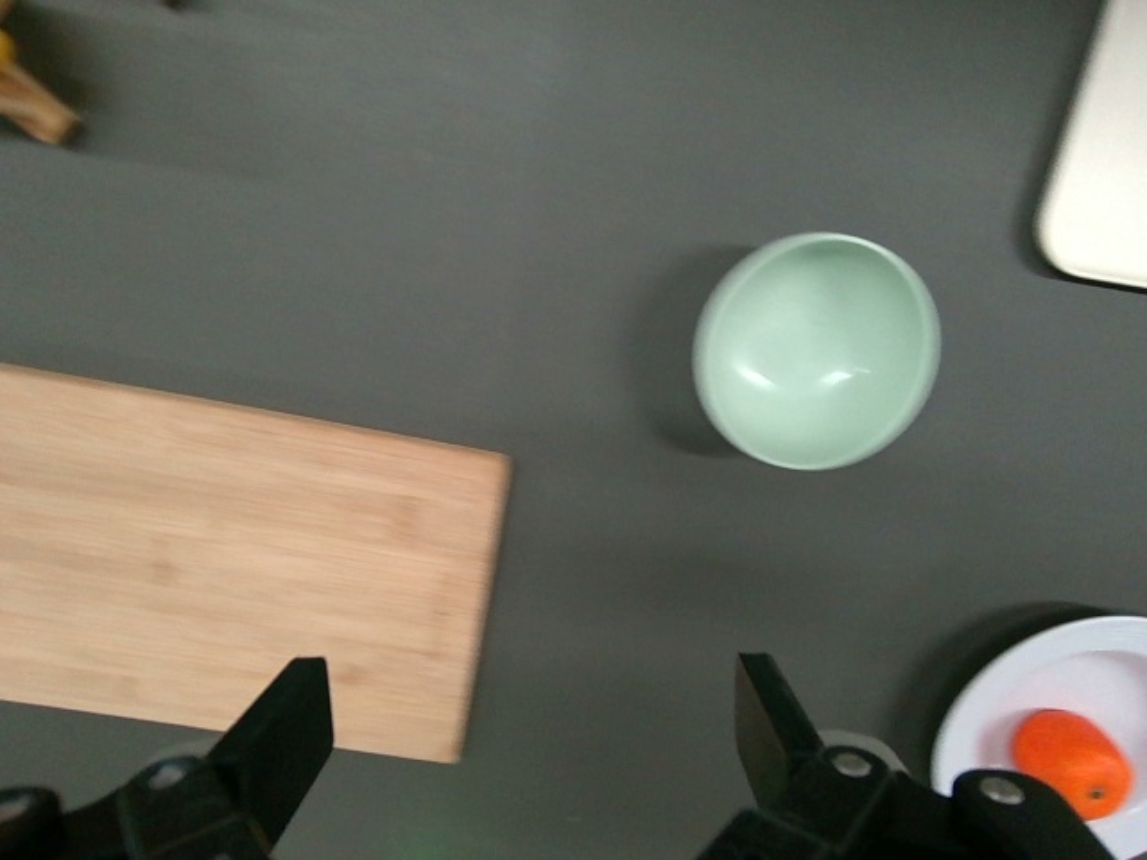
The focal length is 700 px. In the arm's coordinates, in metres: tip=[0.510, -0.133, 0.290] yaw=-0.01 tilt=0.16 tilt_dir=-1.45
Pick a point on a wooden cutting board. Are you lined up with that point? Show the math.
Wooden cutting board: at (192, 545)
Spot straight below the gripper: (552, 419)
Gap right in the picture: about -0.241 m
Gap up in the picture: about -0.076 m
Picture right, in the arm's axes = (cos(yaw), sin(yaw)) = (cos(-0.01), sin(-0.01)) = (1.000, -0.010)
Picture up, in the arm's axes = (-sin(yaw), cos(yaw)) = (0.010, 1.000)
Move = gap right * picture right + gap up * picture up = -0.241 * (1.000, -0.010) + (-0.076) * (0.010, 1.000) = (-0.242, -0.074) m
Goal = tip + move = (0.510, -0.133) + (-0.242, -0.074) = (0.268, -0.207) m
Length of the move = sqrt((-0.242)^2 + (-0.074)^2) = 0.253 m
Lined up (within 0.02 m)? 0.253 >= 0.02, so no
